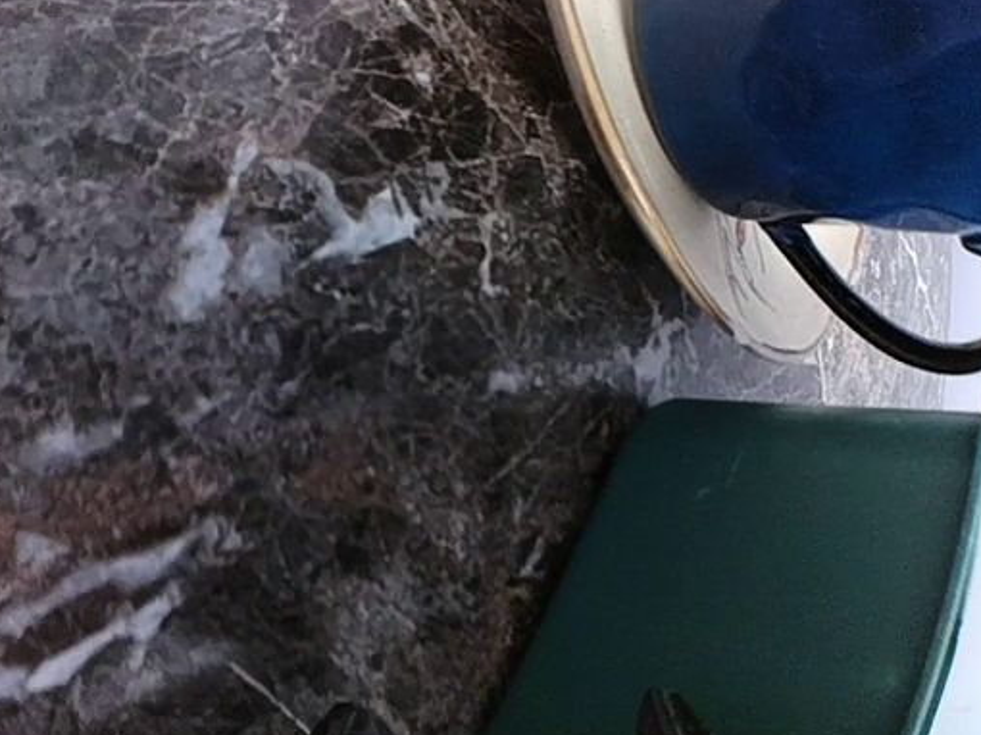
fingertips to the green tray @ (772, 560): 0.050 m to the right, 0.007 m up and 0.029 m forward
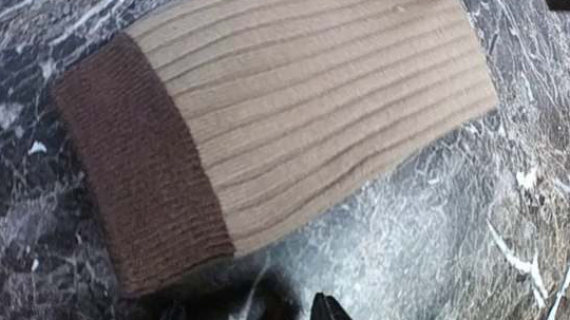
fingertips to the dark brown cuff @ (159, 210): 0.023 m to the left, 0.027 m up and 0.012 m forward
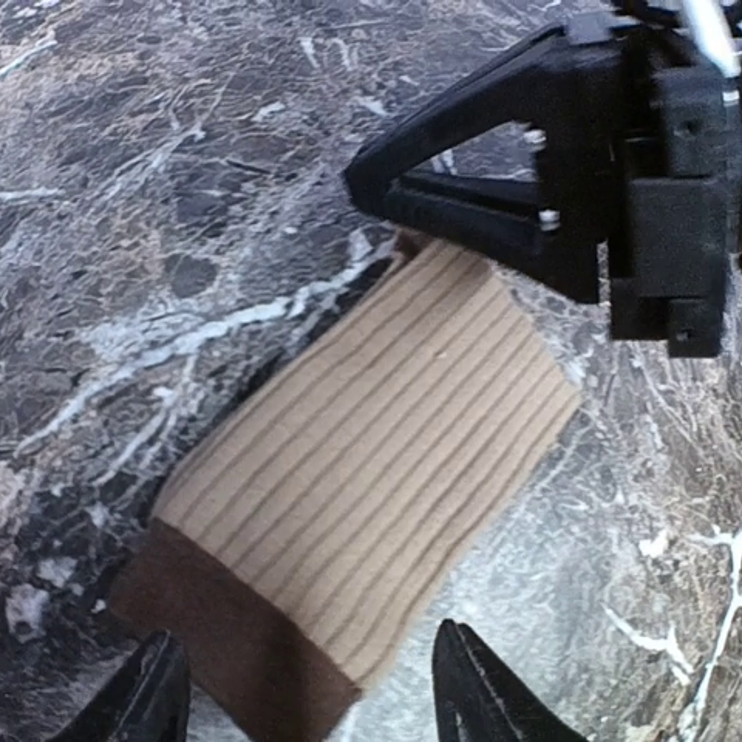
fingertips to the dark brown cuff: 0.008 m to the left, 0.037 m down and 0.016 m forward
